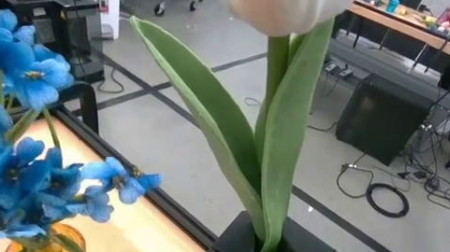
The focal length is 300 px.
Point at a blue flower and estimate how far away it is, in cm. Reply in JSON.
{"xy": [45, 78], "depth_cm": 16.7}
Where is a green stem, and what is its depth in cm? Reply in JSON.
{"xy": [276, 74], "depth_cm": 7.7}
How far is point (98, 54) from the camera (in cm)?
219.8
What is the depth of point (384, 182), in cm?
209.7
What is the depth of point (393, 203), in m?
1.953
